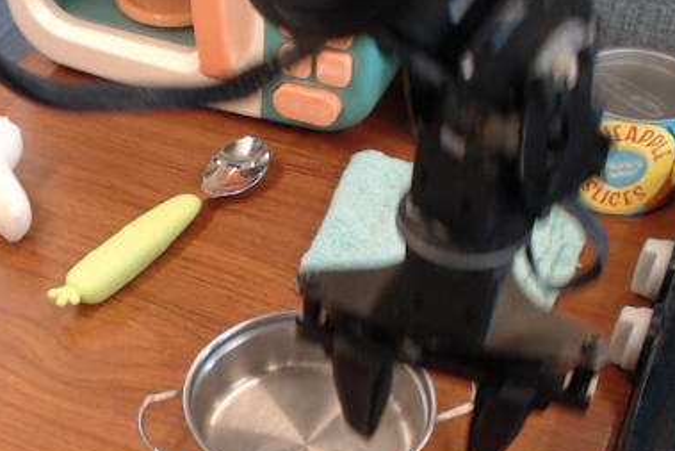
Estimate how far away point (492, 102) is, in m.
0.256
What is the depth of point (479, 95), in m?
0.251
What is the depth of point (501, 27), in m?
0.238
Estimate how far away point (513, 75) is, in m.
0.253
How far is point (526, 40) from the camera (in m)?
0.247
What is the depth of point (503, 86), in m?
0.253
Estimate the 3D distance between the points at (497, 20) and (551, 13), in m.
0.019
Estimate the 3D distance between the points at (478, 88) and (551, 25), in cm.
2.2
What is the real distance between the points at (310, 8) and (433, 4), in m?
0.037
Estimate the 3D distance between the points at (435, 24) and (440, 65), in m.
0.009
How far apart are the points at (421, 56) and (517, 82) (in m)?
0.033
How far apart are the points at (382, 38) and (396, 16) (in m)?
0.022
